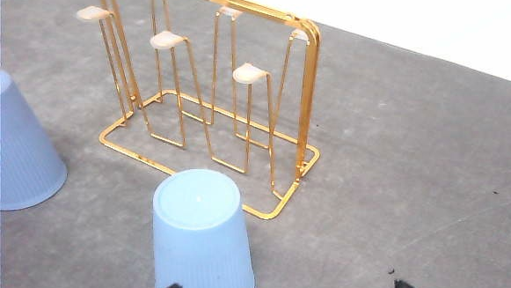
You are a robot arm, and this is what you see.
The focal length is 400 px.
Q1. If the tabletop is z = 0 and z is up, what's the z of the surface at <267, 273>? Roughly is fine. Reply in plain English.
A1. It's 0 inches up.

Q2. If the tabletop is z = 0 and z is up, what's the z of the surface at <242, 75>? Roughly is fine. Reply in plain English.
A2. Its height is 6 inches.

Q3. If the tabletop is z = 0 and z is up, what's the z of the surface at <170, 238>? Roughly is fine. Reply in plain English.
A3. Its height is 4 inches.

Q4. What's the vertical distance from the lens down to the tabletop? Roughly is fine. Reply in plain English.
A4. The camera is at 12 inches.

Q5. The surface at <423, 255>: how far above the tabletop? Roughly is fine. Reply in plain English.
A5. It's 0 inches up.

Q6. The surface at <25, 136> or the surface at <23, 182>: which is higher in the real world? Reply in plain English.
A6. The surface at <25, 136> is higher.

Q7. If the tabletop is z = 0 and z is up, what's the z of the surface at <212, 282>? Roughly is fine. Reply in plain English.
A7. It's 2 inches up.

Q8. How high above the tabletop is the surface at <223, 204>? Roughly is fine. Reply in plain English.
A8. It's 4 inches up.

